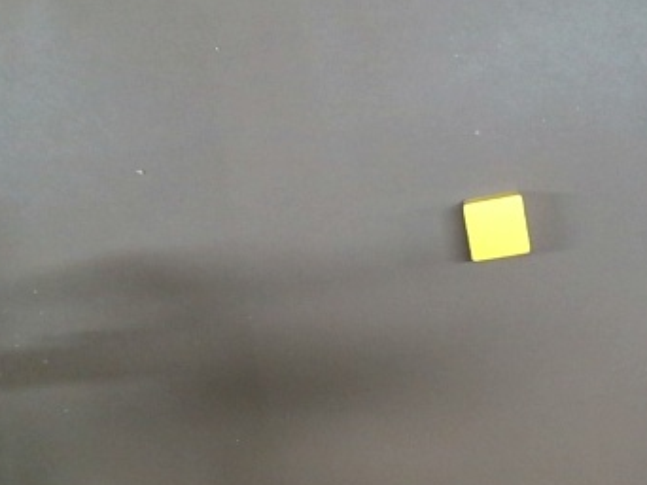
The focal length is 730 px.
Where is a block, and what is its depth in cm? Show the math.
Pixel: (498, 230)
Edge pixels: (491, 198), (501, 256)
Span in pixels = √((501 − 491)² + (256 − 198)²) = 59 px
True span ≈ 5.0 cm
Depth = focal length × true span / span in pixels = 730 × 5.0 / 59 = 61.9 cm
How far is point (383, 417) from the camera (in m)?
0.705
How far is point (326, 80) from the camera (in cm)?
65.2
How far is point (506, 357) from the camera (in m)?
0.682
